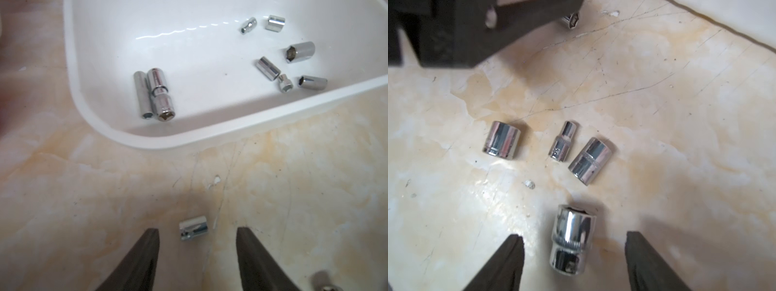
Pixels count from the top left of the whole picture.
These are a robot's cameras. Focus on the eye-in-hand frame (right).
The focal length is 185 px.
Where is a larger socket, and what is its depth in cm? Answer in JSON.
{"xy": [572, 240], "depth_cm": 10.0}
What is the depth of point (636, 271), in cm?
8.6
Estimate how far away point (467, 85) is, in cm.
15.0
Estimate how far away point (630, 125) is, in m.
0.132
